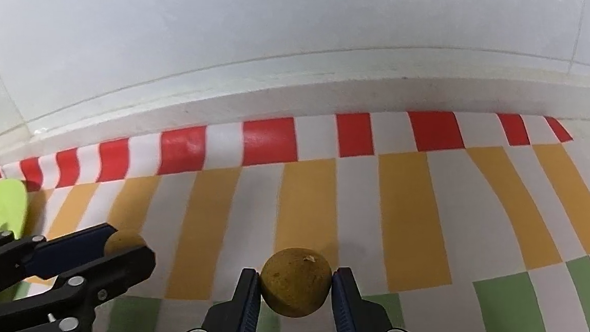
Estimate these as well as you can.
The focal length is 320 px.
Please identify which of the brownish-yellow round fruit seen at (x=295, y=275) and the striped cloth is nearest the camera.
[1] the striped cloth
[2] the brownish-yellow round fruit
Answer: 2
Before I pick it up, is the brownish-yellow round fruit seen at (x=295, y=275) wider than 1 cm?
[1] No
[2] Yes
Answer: 2
